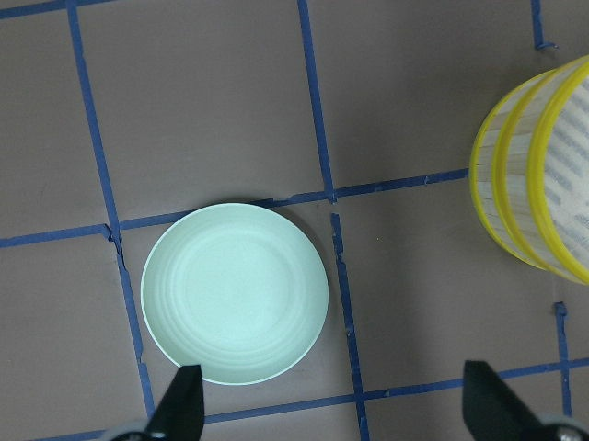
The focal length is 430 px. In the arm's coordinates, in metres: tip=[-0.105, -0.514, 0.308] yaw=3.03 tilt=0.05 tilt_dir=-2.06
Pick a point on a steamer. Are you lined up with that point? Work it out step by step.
Steamer: at (515, 210)
Where the gripper would land: (305, 256)
Offset right in the picture ≈ 0.191 m
Offset up in the picture ≈ 0.049 m
Picture right, in the arm's axes = (cos(yaw), sin(yaw)) = (cos(3.03), sin(3.03)) = (-0.994, 0.111)
Picture up, in the arm's axes = (-sin(yaw), cos(yaw)) = (-0.111, -0.994)
Move = offset right × picture right + offset up × picture up = 0.191 × (-0.994, 0.111) + 0.049 × (-0.111, -0.994) = (-0.195, -0.028) m
Target = tip + move = (-0.105, -0.514) + (-0.195, -0.028) = (-0.300, -0.542) m
Length of the move = √((-0.195)² + (-0.028)²) = 0.197 m
Lined up (within 0.02 m)? 0.197 ≥ 0.02, so no
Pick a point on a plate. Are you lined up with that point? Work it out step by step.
Plate: at (234, 292)
Where the gripper would land: (305, 256)
Offset right in the picture ≈ -0.082 m
Offset up in the picture ≈ -0.041 m
Picture right, in the arm's axes = (cos(yaw), sin(yaw)) = (cos(3.03), sin(3.03)) = (-0.994, 0.111)
Picture up, in the arm's axes = (-sin(yaw), cos(yaw)) = (-0.111, -0.994)
Move = offset right × picture right + offset up × picture up = -0.082 × (-0.994, 0.111) + (-0.041) × (-0.111, -0.994) = (0.086, 0.032) m
Target = tip + move = (-0.105, -0.514) + (0.086, 0.032) = (-0.019, -0.482) m
Length of the move = √(0.086² + 0.032²) = 0.092 m
Lined up (within 0.02 m)? 0.092 ≥ 0.02, so no
